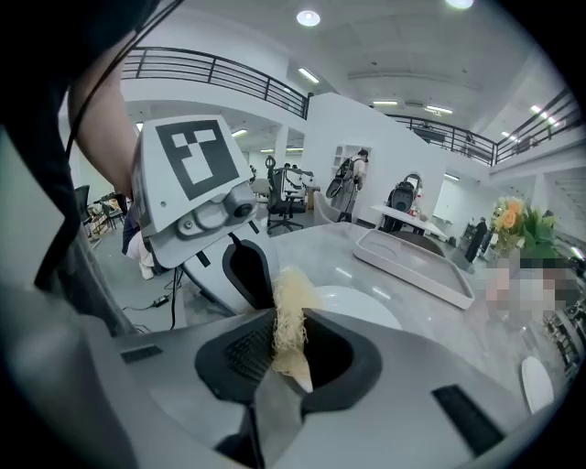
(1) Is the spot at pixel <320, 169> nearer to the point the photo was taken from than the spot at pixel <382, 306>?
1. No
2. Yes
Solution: 1
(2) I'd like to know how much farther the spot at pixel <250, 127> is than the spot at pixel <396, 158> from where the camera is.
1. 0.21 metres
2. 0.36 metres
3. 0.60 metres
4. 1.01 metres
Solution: 4
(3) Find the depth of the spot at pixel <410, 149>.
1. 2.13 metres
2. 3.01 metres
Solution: 1
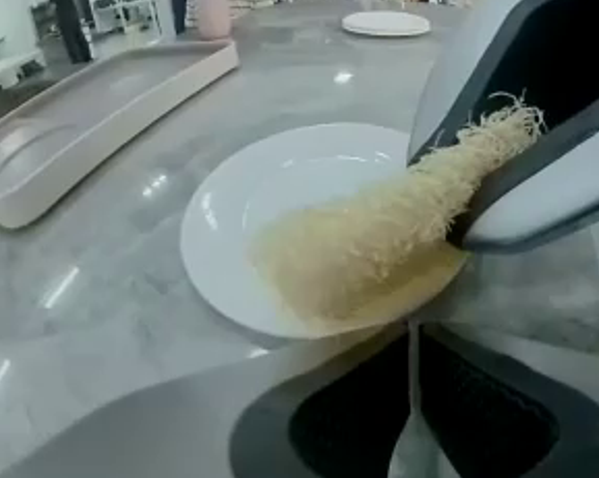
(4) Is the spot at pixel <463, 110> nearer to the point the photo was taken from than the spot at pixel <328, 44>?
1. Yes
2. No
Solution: 1
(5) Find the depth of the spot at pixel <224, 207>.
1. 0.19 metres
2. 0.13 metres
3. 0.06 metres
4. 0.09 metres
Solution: 1
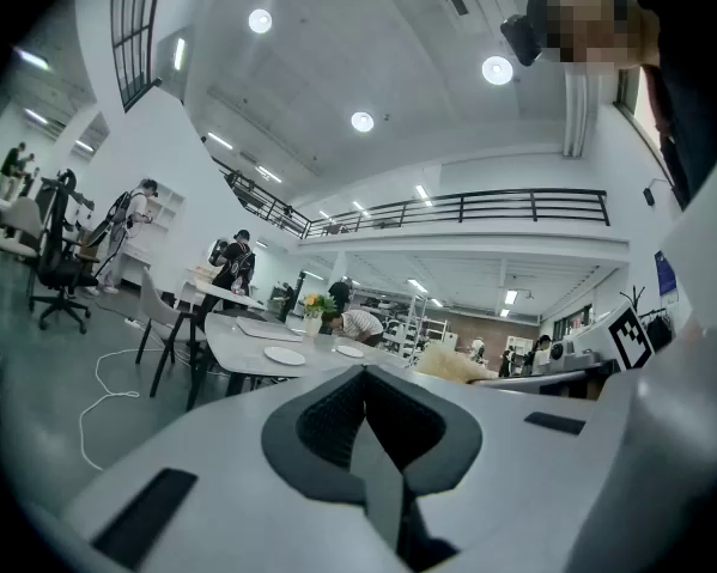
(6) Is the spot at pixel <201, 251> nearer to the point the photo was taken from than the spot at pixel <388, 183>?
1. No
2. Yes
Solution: 2
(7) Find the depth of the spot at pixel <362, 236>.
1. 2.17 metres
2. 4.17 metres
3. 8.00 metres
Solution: 2
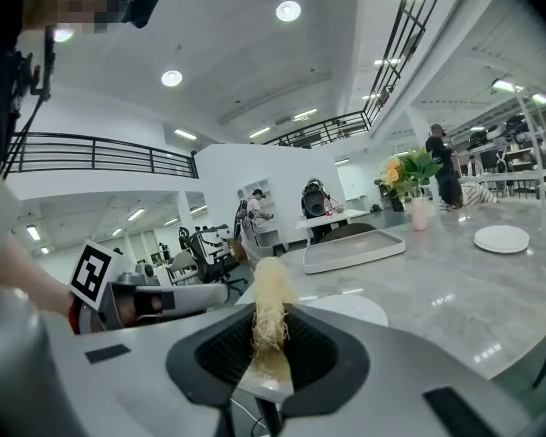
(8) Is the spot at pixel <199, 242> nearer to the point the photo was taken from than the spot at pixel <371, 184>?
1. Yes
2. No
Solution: 1
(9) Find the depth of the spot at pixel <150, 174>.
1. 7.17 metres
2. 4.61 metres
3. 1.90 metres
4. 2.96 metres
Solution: 4
